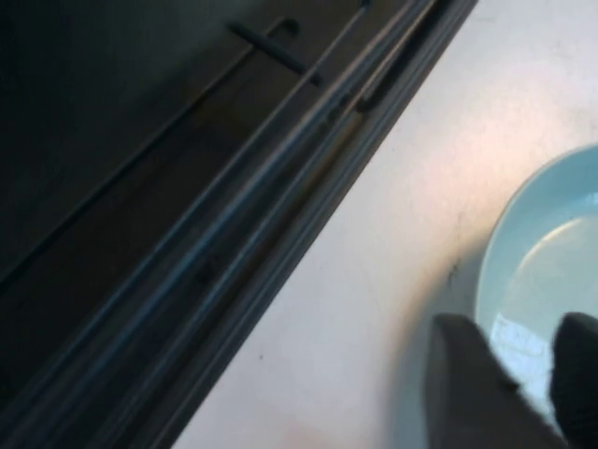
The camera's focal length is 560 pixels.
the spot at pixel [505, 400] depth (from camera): 0.081 m
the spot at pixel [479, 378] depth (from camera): 0.087 m
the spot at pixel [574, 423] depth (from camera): 0.103 m
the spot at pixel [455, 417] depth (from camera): 0.076 m
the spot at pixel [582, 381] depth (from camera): 0.100 m
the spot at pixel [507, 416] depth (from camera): 0.077 m
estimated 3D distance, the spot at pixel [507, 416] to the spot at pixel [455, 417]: 0.007 m
